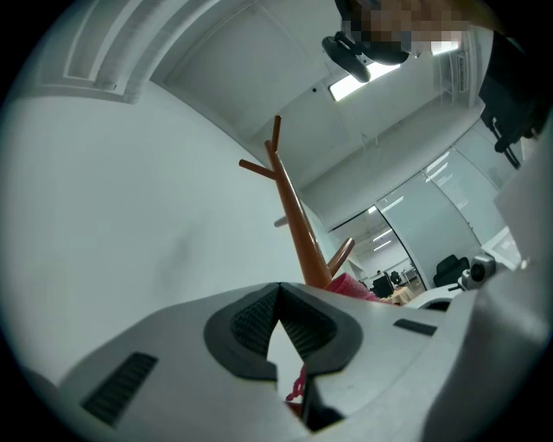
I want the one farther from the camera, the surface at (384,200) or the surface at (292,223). The surface at (384,200)
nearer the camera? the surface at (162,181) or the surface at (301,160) The surface at (162,181)
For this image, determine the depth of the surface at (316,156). 2.13m
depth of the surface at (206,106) 1.16m
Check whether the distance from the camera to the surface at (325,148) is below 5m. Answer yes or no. Yes
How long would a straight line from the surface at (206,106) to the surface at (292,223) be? 1.88m
